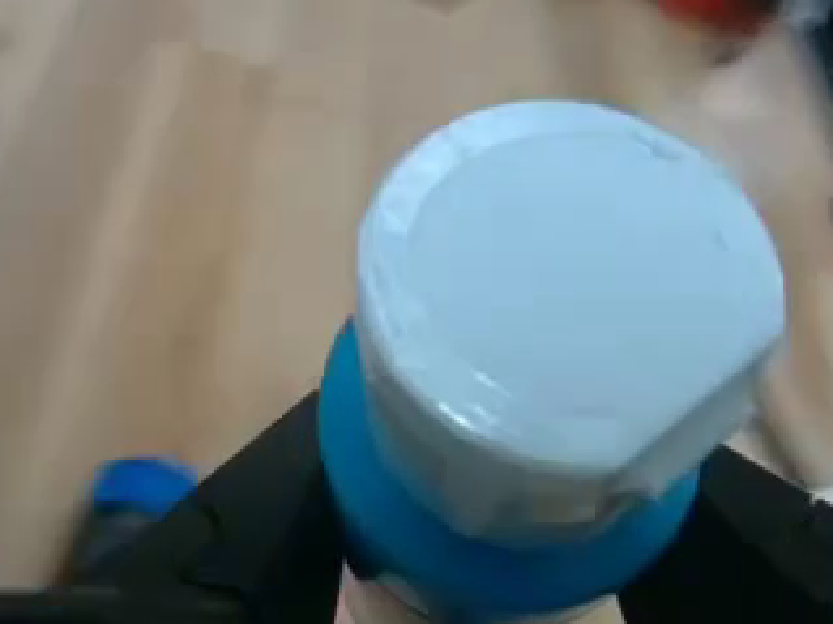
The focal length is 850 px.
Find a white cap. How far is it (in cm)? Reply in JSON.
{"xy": [573, 304], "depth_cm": 4.9}
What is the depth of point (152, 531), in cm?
6.7
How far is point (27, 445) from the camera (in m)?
0.233
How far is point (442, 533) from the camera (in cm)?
6.2
